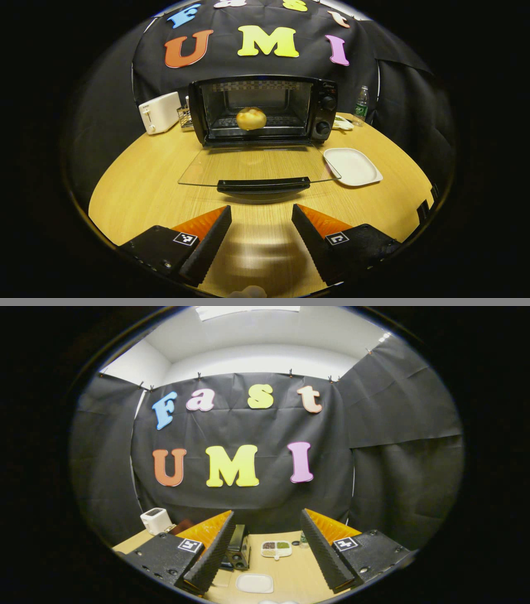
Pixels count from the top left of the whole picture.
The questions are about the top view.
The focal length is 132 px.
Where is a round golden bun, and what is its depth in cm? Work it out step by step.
Location: (250, 119)
Opposite edges: (236, 118), (266, 118)
Span in pixels = 266 − 236 = 30 px
Real span ≈ 6.6 cm
Distance = focal length × real span ÷ span in pixels = 132 × 6.6 ÷ 30 = 29.0 cm
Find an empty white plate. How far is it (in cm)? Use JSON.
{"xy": [351, 166], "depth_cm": 25.3}
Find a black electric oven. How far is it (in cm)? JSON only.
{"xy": [327, 89], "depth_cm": 22.4}
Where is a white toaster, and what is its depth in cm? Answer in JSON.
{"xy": [160, 112], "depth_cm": 34.9}
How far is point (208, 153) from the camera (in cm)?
30.3
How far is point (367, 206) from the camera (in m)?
0.16
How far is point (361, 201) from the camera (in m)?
0.17
